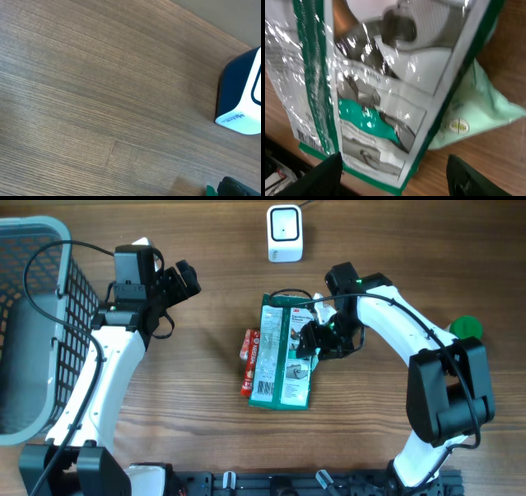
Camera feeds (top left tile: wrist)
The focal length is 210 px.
**Question:** What's the straight-line gap from fingertip to the scanner @ (260,91) (cm)? Round it. Spell it out.
**Answer:** thirty-two centimetres

